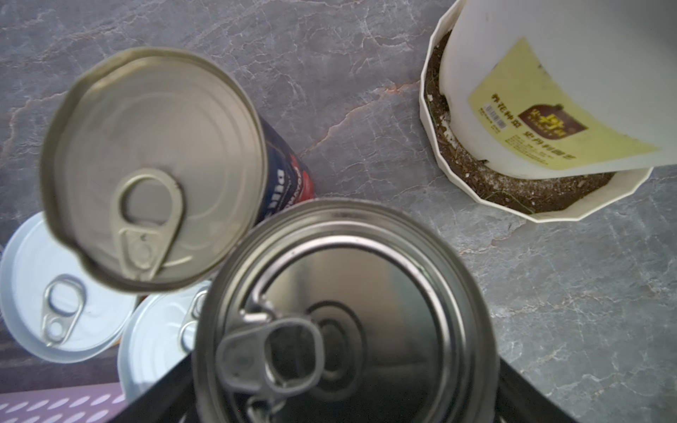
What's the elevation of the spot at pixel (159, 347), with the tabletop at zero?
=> roughly 62 mm
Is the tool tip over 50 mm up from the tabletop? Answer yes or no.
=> yes
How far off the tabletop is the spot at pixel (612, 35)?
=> roughly 112 mm
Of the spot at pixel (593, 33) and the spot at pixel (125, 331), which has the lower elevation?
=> the spot at pixel (125, 331)
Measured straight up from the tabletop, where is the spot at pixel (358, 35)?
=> roughly 0 mm
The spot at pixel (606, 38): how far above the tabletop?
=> roughly 110 mm
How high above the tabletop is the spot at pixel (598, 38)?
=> roughly 109 mm
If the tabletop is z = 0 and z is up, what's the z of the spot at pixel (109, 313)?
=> roughly 62 mm
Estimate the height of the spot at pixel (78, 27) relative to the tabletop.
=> roughly 0 mm
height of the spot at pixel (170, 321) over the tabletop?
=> roughly 62 mm
